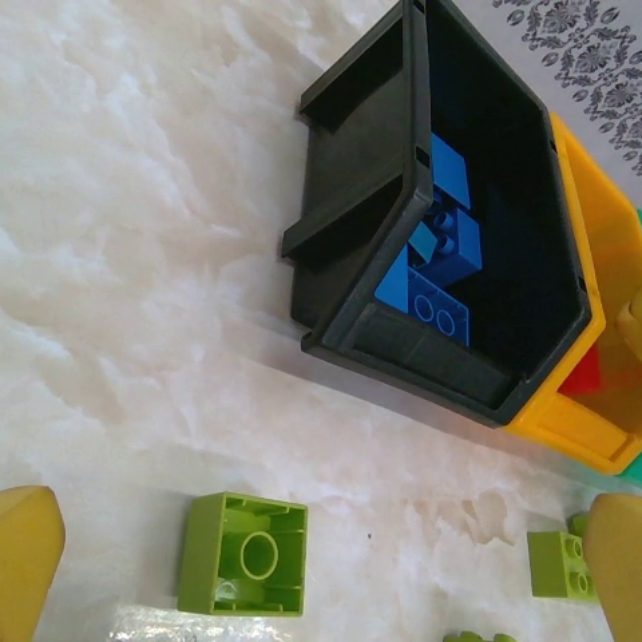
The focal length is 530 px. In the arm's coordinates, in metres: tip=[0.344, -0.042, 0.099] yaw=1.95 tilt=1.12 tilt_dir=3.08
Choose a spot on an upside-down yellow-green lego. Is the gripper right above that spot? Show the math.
Upside-down yellow-green lego: at (242, 553)
Going straight down, the gripper lands at: (123, 549)
Gap right in the picture ≈ 0.027 m
Gap up in the picture ≈ 0.000 m
Picture right, in the arm's axes = (cos(yaw), sin(yaw)) = (cos(1.95), sin(1.95)) = (-0.370, 0.929)
Picture up, in the arm's axes = (-sin(yaw), cos(yaw)) = (-0.929, -0.370)
Move = gap right * picture right + gap up * picture up = 0.027 * (-0.370, 0.929) + 0.000 * (-0.929, -0.370) = (-0.010, 0.025) m
Target = tip + move = (0.344, -0.042) + (-0.010, 0.025) = (0.334, -0.017) m
Distance to move = sqrt((-0.010)^2 + 0.025^2) = 0.027 m
Lined up (within 0.02 m)? 0.027 >= 0.02, so no
